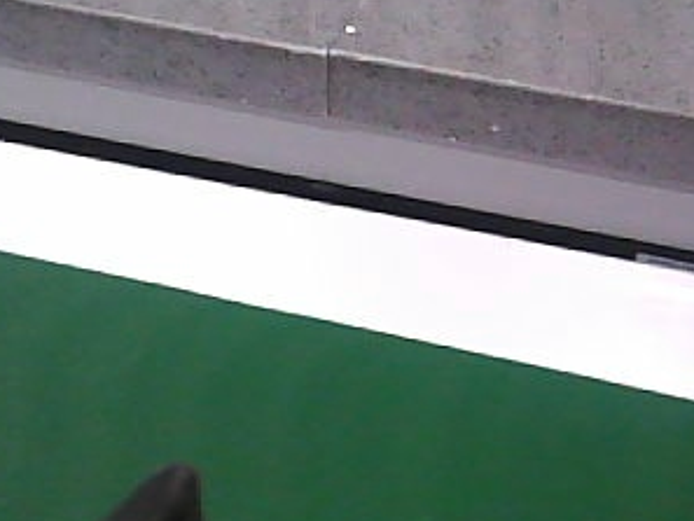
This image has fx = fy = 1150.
### please estimate depth for the spot at 667,386
In centimetres, please. Just the number.
52.8

### Locate the belt with one point. Write n/a for anything that's not in the picture.
295,442

### Next: the spot at 54,167 or the spot at 232,433, which is closer to the camera?
spot at 232,433

